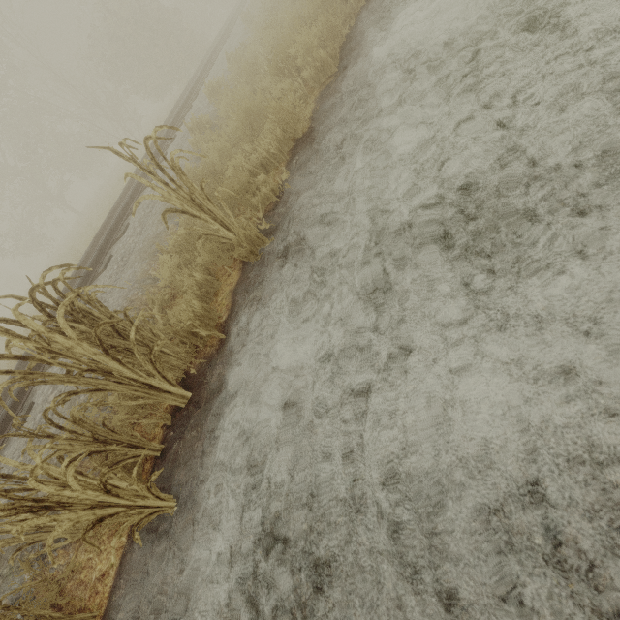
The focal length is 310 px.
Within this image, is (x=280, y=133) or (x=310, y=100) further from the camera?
(x=310, y=100)

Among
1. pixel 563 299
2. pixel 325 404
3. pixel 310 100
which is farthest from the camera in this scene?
pixel 310 100

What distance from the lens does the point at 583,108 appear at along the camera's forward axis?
2.11 meters

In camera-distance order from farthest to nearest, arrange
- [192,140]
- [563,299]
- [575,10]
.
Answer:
1. [192,140]
2. [575,10]
3. [563,299]

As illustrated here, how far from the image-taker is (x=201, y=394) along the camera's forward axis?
10.4 feet

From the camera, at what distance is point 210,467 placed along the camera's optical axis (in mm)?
2652

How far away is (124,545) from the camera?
110 inches

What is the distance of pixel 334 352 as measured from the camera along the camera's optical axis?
8.01 ft

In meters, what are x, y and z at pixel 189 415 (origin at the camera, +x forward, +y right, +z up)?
(3.14, -1.22, -1.07)

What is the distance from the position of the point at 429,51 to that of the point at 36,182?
30608mm

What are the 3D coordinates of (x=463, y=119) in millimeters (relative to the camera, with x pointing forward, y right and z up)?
(2799, 1386, 1719)

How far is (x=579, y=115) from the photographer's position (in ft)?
6.91

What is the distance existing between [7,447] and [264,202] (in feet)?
16.2

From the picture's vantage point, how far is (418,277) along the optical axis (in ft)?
7.51

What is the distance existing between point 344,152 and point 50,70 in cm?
2443

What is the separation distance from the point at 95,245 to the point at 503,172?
9091mm

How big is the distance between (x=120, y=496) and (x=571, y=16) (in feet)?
17.1

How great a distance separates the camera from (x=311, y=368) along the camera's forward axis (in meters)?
2.50

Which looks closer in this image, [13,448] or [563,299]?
[563,299]

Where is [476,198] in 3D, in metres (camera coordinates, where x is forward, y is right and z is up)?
(2.30, 1.23, 0.83)

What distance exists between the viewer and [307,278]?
3068 mm

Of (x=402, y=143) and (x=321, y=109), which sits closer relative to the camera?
(x=402, y=143)
